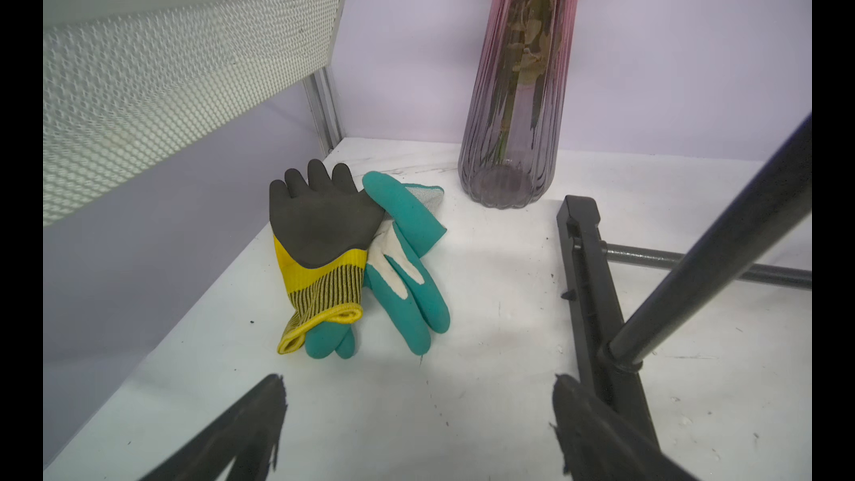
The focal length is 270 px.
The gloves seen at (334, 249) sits 15 centimeters from the gripper's fingertips.
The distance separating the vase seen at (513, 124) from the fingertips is 22 centimeters.
